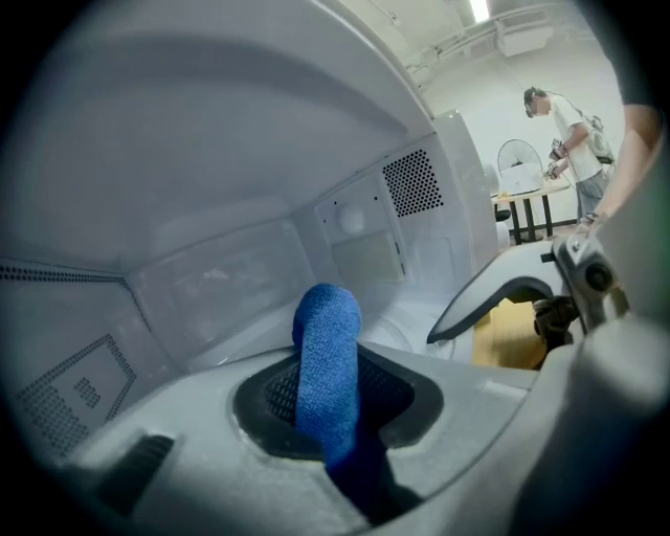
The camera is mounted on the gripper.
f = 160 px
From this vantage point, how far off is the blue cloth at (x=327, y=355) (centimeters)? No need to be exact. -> 6 centimeters
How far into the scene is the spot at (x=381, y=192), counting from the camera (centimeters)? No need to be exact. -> 16 centimeters
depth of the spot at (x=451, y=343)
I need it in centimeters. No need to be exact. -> 11 centimeters
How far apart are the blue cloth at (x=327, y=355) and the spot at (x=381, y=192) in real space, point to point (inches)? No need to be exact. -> 6 inches
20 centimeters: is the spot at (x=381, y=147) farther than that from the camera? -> no
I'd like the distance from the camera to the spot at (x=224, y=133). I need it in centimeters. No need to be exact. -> 7 centimeters
